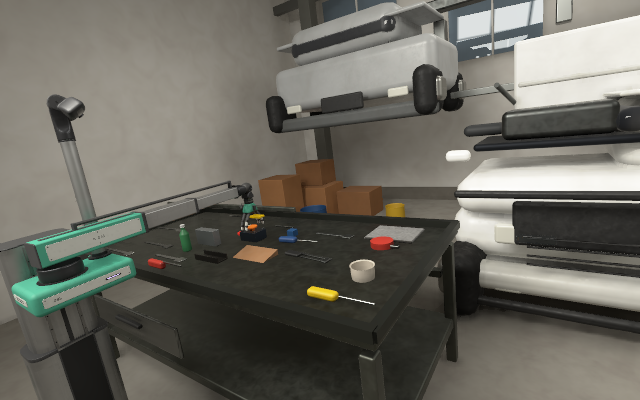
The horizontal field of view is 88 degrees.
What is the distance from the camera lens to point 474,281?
2.327 metres

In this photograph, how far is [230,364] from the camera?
1824 millimetres

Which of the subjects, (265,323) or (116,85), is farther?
(116,85)

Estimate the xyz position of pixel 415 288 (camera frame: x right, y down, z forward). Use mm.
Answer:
(367, 340, 1274)

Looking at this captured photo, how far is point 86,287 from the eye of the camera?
1.248 metres

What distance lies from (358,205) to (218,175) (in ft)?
7.597

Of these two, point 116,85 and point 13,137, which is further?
point 116,85

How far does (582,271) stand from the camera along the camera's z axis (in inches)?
83.39

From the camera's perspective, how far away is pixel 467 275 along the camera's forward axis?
2.307 meters

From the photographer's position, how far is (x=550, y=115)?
7.632 ft

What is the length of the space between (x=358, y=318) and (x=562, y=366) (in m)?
1.568

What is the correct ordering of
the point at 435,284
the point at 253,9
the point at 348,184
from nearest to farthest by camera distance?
the point at 435,284 < the point at 253,9 < the point at 348,184

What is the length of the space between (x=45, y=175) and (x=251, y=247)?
3.051 meters

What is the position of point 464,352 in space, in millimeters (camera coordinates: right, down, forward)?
(918, 969, 2108)

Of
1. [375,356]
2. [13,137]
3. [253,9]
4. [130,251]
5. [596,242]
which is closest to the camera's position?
[375,356]

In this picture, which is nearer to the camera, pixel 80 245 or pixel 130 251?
pixel 80 245

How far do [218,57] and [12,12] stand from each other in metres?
2.522

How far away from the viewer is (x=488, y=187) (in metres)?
2.347

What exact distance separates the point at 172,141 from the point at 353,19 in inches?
115.28

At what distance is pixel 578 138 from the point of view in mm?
2210

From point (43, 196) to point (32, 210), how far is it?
17.2 centimetres

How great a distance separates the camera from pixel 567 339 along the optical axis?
2106mm

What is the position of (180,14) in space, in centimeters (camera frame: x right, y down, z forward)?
(-200.8, -267.0, 477.6)
